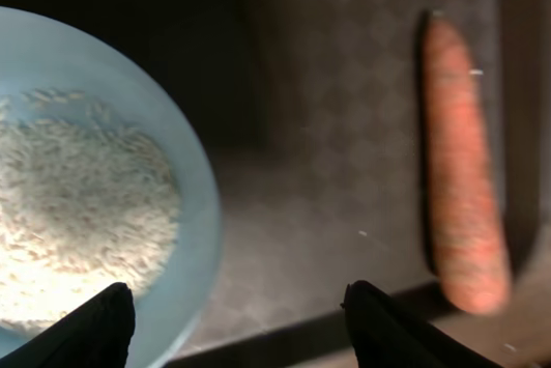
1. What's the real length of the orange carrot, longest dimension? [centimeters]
13.3 centimetres
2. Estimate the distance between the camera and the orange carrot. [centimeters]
14.6 centimetres
